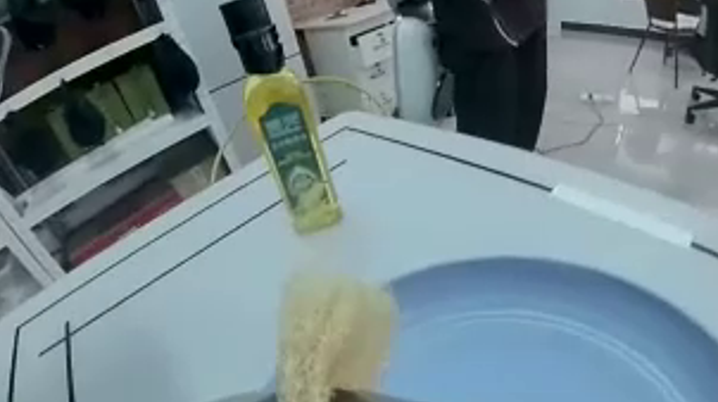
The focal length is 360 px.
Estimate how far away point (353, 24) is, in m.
1.84
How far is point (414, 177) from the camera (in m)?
0.36
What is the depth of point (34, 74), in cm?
147.8
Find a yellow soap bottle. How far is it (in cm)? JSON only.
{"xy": [279, 112], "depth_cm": 27.0}
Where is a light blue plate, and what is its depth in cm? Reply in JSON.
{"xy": [576, 355], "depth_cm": 16.4}
